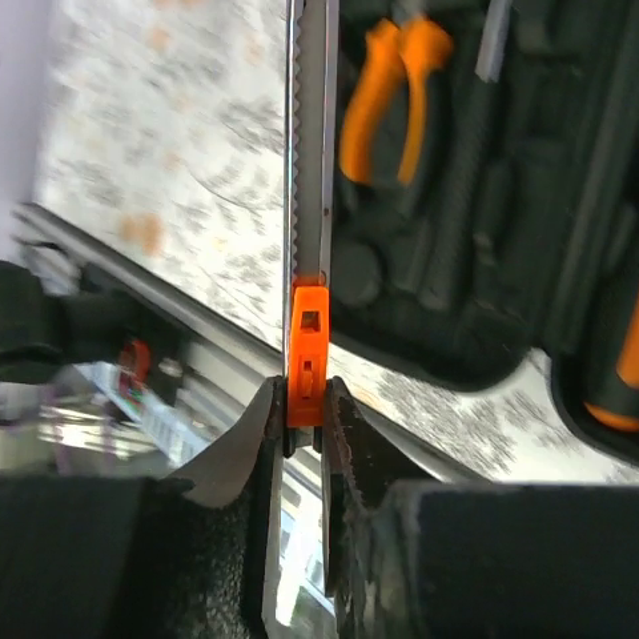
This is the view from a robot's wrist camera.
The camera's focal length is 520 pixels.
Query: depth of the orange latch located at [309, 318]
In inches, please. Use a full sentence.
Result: The camera is separated from the orange latch located at [309, 318] by 4.8 in.
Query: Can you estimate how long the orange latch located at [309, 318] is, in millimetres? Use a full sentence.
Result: The actual length of the orange latch located at [309, 318] is close to 35 mm.
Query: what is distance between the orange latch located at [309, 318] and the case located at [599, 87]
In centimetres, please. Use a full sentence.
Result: The actual distance between the orange latch located at [309, 318] and the case located at [599, 87] is close to 15.9 cm.
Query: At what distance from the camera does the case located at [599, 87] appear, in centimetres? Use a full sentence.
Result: Looking through the camera, the case located at [599, 87] is about 19.5 cm away.
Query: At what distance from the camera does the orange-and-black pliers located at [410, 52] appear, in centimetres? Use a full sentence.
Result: The orange-and-black pliers located at [410, 52] is at a depth of 24.7 cm.
